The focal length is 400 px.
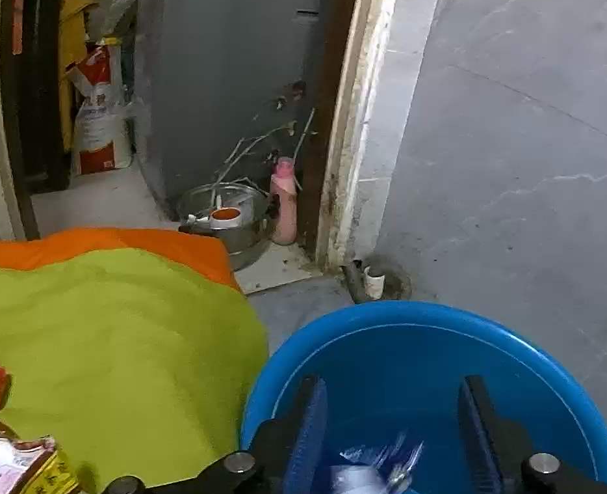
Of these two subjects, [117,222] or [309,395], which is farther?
[117,222]

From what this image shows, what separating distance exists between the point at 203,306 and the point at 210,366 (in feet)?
0.15

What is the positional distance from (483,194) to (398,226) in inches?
10.95

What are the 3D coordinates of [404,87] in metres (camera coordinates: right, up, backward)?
(0.200, 0.342, -0.782)

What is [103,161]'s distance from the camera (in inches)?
55.11

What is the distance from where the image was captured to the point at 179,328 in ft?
0.72

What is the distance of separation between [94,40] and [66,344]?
5.067ft

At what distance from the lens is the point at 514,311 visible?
0.65 meters

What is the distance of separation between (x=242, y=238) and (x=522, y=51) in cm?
72.6

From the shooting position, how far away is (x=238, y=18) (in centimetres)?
90.1

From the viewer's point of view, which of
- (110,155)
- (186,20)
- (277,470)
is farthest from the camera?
(110,155)

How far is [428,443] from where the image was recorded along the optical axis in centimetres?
38.4

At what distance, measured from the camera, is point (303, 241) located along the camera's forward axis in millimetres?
1070

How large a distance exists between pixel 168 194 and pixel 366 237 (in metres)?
0.57

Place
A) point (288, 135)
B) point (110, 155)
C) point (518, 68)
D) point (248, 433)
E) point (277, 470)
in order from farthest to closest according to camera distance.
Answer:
point (110, 155)
point (288, 135)
point (518, 68)
point (248, 433)
point (277, 470)

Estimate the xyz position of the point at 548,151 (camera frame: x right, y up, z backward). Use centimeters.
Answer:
(37.6, 16.2, -53.2)

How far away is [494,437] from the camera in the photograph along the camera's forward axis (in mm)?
75

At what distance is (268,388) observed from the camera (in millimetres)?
241

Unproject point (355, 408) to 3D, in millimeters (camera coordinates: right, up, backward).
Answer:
(45, -153, -355)

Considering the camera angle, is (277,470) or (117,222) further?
(117,222)

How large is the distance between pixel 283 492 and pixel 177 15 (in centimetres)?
102.2

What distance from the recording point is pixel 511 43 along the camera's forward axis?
1.797ft

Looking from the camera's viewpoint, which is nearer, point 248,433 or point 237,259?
point 248,433
